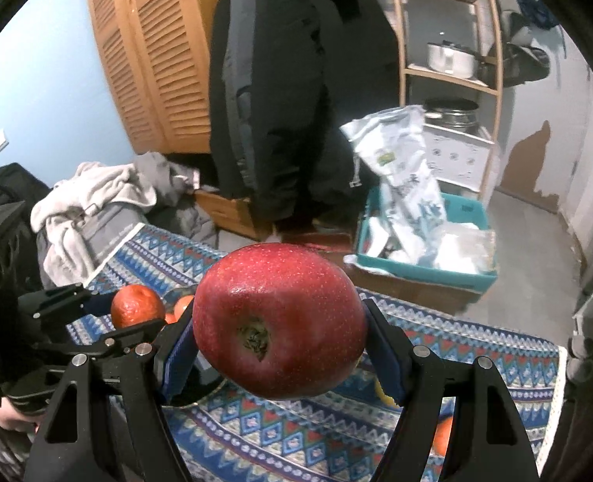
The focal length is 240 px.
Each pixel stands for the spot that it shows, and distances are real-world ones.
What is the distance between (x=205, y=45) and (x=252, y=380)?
759 millimetres

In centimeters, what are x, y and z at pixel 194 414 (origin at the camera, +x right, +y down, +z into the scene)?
(-15.7, 27.6, 28.5)

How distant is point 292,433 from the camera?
261 mm

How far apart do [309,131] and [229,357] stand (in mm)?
523

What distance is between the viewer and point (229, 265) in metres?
0.09

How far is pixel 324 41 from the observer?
39.9 centimetres

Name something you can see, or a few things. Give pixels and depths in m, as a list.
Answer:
- red apple (279, 321): 0.077 m

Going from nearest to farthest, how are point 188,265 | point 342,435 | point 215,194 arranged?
point 342,435, point 188,265, point 215,194

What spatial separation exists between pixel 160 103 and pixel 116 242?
1.812 ft

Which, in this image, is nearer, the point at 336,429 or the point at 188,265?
the point at 336,429

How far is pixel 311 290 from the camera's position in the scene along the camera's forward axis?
0.08 m

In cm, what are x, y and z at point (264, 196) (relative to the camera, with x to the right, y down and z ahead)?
(-8.2, -11.5, 61.8)

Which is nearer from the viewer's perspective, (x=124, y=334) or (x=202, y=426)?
(x=124, y=334)

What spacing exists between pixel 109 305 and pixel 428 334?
1.380 ft

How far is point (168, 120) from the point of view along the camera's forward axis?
76.6cm

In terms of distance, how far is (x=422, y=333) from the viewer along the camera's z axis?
13.09 inches

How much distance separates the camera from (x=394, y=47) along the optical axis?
0.49 metres

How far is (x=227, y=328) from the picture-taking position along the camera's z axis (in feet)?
0.26
